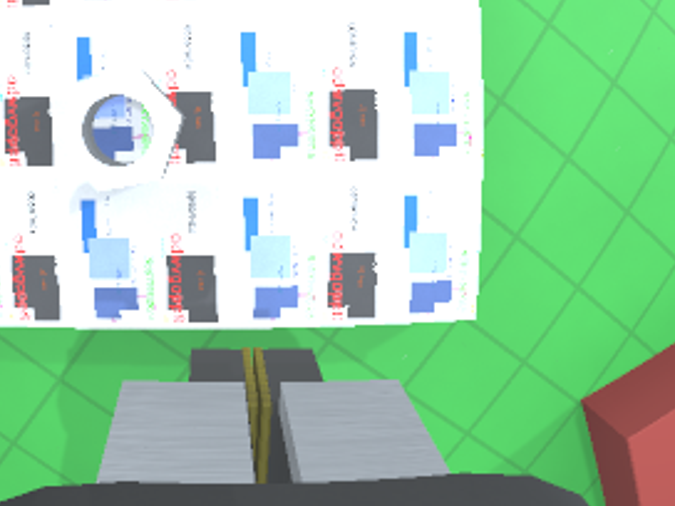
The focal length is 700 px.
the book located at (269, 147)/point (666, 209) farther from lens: Point (666, 209).
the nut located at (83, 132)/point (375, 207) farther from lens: Point (375, 207).
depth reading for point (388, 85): 25.4 cm.
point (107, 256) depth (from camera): 25.0 cm.
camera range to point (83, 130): 22.2 cm.
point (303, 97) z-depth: 25.0 cm.
